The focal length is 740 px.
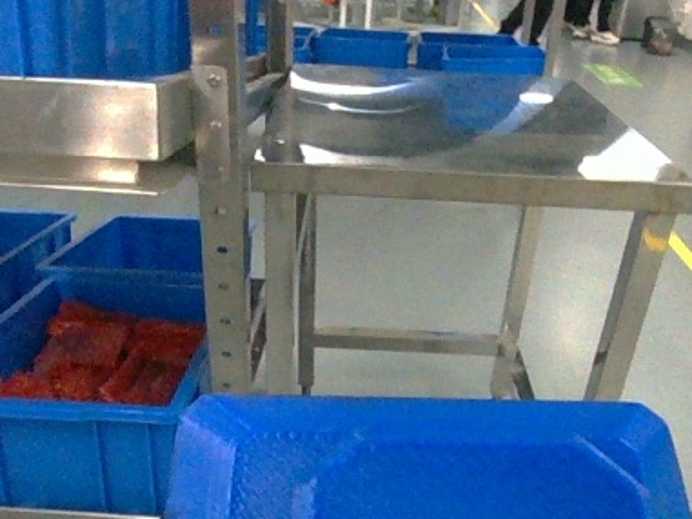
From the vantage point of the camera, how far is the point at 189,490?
6.5cm

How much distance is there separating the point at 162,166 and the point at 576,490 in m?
0.76

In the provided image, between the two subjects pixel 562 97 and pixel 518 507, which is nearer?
pixel 518 507

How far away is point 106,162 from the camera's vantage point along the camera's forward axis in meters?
0.71

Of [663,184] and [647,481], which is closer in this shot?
[647,481]

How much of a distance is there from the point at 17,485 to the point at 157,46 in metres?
0.61

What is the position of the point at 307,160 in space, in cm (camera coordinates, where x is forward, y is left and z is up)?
(93.4, 4.8, 12.2)

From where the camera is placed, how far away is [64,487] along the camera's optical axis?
938 mm

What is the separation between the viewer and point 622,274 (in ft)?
3.26

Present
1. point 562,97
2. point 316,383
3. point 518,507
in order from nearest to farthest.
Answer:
point 518,507
point 562,97
point 316,383

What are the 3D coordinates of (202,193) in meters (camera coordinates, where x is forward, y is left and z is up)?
(0.857, 0.165, 0.075)

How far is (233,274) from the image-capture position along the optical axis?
90.4 centimetres

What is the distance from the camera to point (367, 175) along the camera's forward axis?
920 mm

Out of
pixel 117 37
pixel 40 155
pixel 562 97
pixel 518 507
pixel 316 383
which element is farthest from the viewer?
pixel 316 383

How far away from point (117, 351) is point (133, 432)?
32.4 centimetres

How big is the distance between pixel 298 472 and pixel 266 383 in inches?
38.90

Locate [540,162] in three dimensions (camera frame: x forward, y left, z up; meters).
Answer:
(0.972, -0.250, 0.124)

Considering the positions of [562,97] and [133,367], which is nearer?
[133,367]

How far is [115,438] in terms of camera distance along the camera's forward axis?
911 mm

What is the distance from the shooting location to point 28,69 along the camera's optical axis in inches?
26.67

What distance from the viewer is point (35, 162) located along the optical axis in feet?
2.31

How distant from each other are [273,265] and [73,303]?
0.53m

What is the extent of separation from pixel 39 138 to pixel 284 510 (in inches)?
27.29
